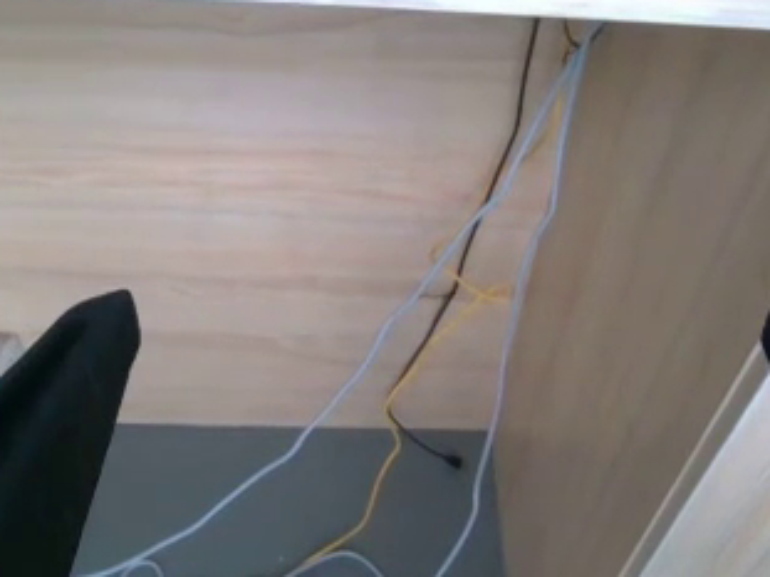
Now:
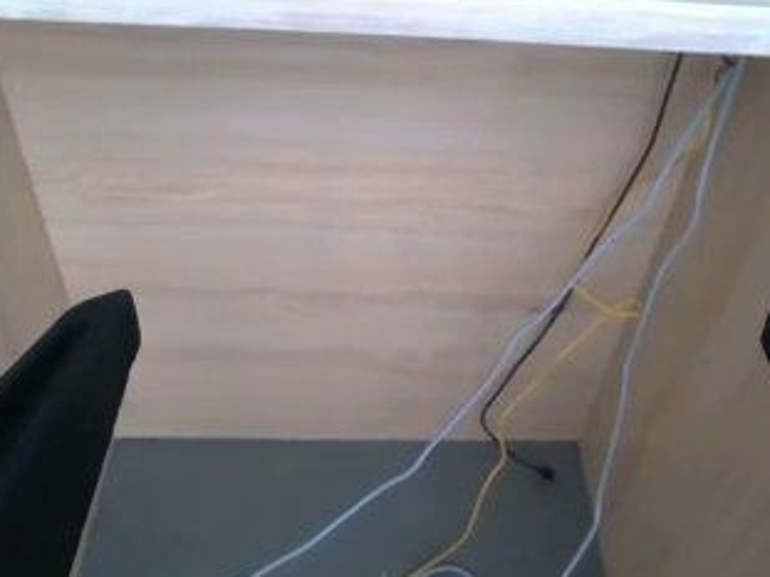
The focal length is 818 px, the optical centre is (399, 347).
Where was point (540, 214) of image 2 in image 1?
[417, 199]
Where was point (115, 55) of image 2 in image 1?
out of view
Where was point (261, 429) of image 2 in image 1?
[172, 414]
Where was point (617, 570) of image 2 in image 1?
[511, 558]
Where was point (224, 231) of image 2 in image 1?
[107, 214]
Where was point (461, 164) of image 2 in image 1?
[331, 148]
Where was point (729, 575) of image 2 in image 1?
[577, 558]
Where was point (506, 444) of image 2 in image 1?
[404, 431]
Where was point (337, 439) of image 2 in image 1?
[249, 425]
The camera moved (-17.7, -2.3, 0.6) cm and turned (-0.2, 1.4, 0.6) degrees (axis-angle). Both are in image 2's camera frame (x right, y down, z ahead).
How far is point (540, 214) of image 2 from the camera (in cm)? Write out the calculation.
Same point in image 1: (417, 199)
Lens distortion: small
Without the rotation = (417, 199) rotated by (0.2, -1.4, -0.6) degrees = (395, 196)
Disparity in x = 395 - 540 = -145 px
Pixels from centre = 395 - 399 = -4 px
Depth = (focal length * move right - pixels from centre * move ahead) / disparity = (818 * (-17.7) - (-4) * 0.6) / (-145) = (-14478.6 - (-2.4)) / (-145) = -14476.2 / (-145) = 99.8 cm
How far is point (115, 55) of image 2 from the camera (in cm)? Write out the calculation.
Same point in image 1: out of view, so can't triangulate
Depth ≈ 83.3 cm
